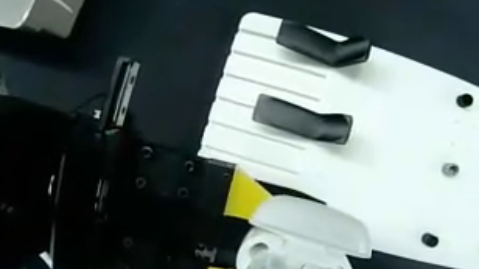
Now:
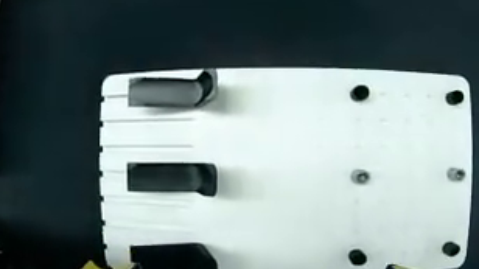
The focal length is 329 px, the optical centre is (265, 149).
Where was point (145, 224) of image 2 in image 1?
[247, 160]
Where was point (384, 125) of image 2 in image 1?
[475, 132]
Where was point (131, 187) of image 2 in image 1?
[256, 117]
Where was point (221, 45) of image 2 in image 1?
[361, 23]
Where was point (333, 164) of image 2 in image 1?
[433, 152]
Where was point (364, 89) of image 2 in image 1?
[469, 98]
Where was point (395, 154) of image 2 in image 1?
[478, 160]
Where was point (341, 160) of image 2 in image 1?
[439, 152]
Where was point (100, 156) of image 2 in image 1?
[219, 82]
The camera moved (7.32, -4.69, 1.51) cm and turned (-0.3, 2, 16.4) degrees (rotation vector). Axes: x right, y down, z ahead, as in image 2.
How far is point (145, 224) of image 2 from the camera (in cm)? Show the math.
Match in image 1: (247, 160)
Lens distortion: too large to triangulate
Depth ≈ 23.9 cm
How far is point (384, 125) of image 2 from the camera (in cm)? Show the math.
Match in image 1: (475, 132)
Lens distortion: too large to triangulate
Depth ≈ 23.2 cm
